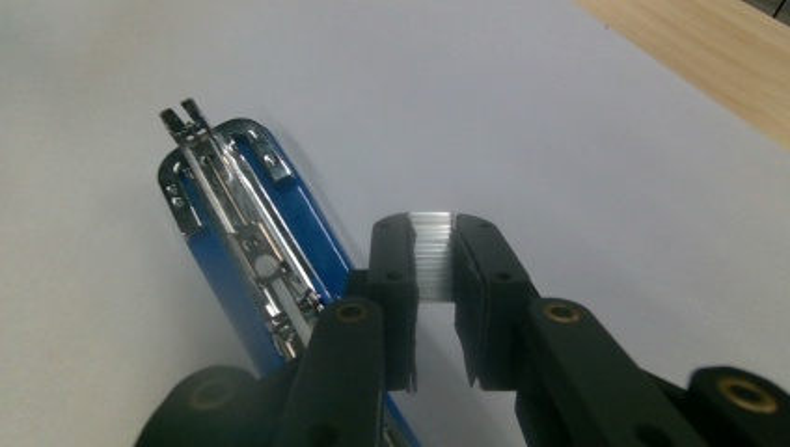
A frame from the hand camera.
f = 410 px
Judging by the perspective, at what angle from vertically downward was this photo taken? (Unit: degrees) 25
